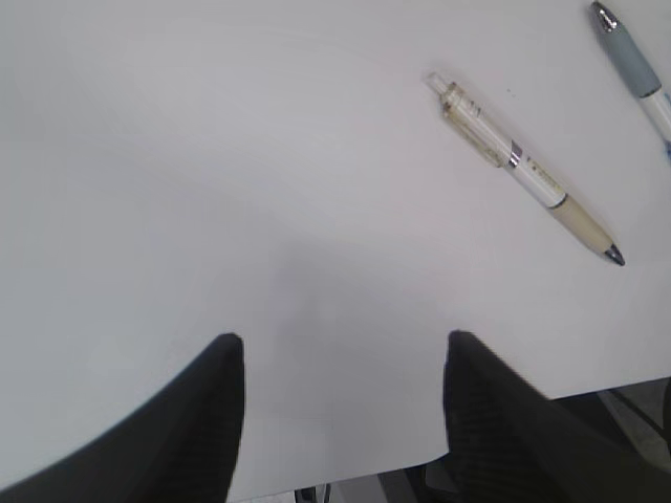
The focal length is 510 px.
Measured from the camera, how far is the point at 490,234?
283 mm

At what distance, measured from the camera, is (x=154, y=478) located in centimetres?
6.7

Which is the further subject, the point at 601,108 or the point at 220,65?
the point at 601,108

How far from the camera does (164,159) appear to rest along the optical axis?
0.25 meters

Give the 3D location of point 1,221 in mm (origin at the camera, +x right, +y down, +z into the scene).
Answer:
(-158, -6, 246)

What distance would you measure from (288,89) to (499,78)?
110 millimetres

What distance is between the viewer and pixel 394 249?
0.28m

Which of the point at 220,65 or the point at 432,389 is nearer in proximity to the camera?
the point at 220,65

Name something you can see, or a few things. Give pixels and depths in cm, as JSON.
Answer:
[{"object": "cream pen", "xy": [524, 173], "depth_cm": 27.1}]

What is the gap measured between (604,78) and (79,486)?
29.9 cm

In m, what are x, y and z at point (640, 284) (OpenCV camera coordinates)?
(0.176, 0.029, 0.301)

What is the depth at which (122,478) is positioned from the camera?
2.60 inches

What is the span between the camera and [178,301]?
0.26 meters

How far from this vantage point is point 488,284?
0.944 ft

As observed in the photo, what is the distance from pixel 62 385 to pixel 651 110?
13.39 inches

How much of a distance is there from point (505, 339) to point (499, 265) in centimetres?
4.3

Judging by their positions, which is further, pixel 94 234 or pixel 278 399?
pixel 278 399

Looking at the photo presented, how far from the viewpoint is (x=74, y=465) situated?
7.0 centimetres
